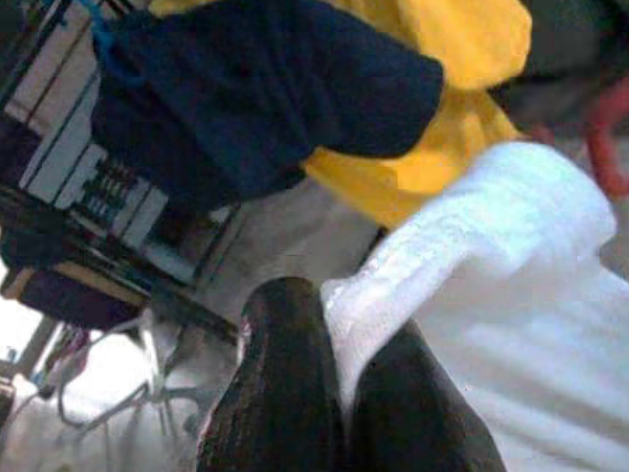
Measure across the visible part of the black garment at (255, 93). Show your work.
Real span ~ 40.4 cm
Opposite edges: (92, 129), (422, 57)
Span in pixels = sqrt((422 - 92)**2 + (129 - 57)**2) = 338 px
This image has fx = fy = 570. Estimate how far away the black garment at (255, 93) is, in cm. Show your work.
Depth = focal length * real span / span in pixels = 570 * 40.4 / 338 = 68.1 cm
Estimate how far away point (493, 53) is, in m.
0.644
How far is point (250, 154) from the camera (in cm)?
66.6
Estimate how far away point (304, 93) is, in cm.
63.5
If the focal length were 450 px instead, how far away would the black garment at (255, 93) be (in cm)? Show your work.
Depth = focal length * real span / span in pixels = 450 * 40.4 / 338 = 53.8 cm
